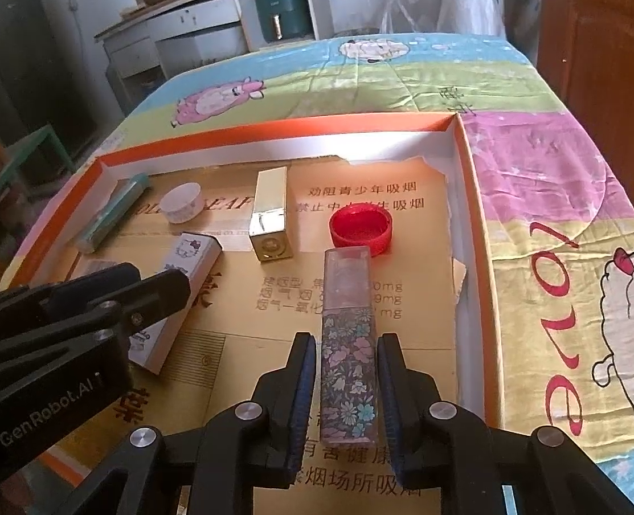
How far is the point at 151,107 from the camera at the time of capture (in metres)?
0.425

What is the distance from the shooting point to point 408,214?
0.181 m

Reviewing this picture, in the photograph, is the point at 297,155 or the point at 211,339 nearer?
the point at 211,339

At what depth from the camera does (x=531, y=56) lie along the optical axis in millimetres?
1001

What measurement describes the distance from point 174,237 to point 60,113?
2691 millimetres

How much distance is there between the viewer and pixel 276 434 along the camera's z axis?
0.075 meters

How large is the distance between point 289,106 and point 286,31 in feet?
4.678

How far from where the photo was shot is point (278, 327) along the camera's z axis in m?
0.155

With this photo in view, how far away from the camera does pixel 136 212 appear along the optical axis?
24.5cm

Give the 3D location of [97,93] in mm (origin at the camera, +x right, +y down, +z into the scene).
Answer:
(-1753, -1252, 2140)

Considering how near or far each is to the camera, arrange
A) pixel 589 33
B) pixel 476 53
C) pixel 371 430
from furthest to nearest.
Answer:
pixel 589 33, pixel 476 53, pixel 371 430

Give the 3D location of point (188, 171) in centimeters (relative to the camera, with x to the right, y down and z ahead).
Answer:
(-10.4, -6.7, 26.2)

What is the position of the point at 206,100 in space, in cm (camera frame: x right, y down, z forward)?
(-13.5, -18.4, 37.5)

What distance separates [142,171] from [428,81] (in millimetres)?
274

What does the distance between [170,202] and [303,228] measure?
0.097 metres

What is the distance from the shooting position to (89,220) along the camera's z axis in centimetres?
26.0

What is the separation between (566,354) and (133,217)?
284 mm

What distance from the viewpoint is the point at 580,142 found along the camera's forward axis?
201 millimetres

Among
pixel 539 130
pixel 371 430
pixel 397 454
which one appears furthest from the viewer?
pixel 539 130

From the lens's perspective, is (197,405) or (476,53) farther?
(476,53)

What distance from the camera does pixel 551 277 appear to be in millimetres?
143

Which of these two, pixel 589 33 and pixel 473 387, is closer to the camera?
pixel 473 387

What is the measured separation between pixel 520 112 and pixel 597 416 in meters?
0.241
